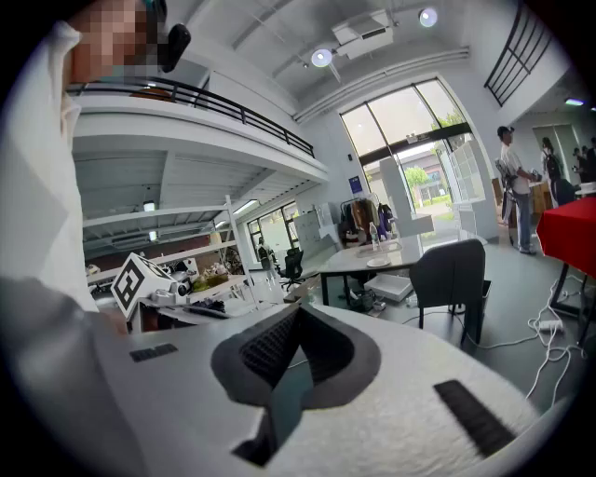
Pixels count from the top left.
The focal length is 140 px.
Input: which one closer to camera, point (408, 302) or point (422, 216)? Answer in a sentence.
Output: In this photo, of point (408, 302) and point (422, 216), the one closer to the camera is point (408, 302).
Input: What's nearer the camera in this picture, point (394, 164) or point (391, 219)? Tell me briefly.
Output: Depth-wise, of point (394, 164) and point (391, 219), the nearer is point (394, 164).
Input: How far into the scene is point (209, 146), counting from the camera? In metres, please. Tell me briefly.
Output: The image puts point (209, 146) at a depth of 1.41m.
